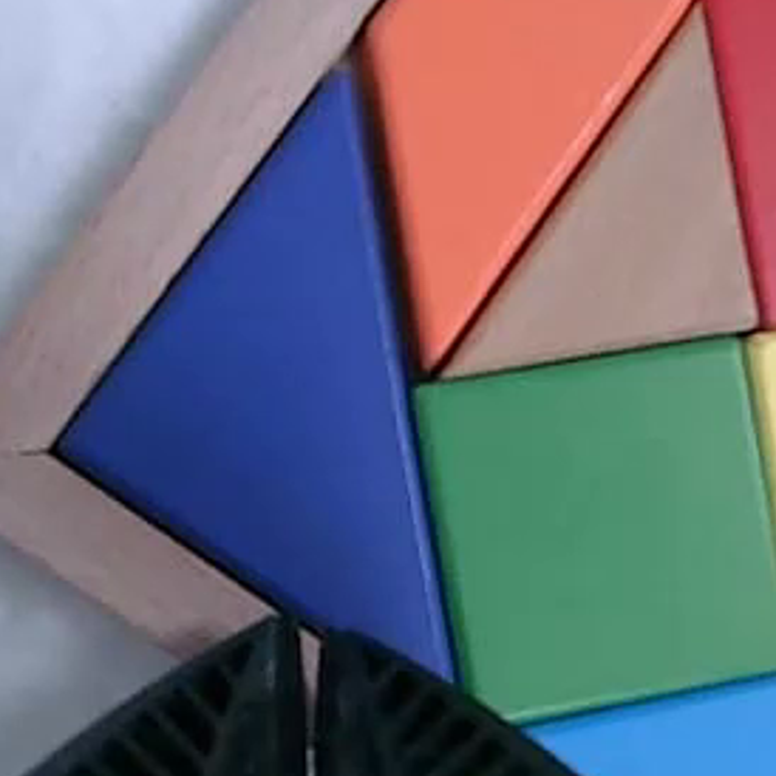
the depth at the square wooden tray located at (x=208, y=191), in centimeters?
It's about 12.7 centimeters away.

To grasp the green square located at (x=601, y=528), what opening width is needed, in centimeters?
About 3.4 centimeters.

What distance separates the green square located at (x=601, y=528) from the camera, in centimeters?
Roughly 12.9 centimeters from the viewpoint.

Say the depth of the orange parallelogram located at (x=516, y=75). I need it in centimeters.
Somewhere near 12.8 centimeters.

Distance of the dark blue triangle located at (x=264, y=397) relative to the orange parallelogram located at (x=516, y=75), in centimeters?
~4.1 centimeters

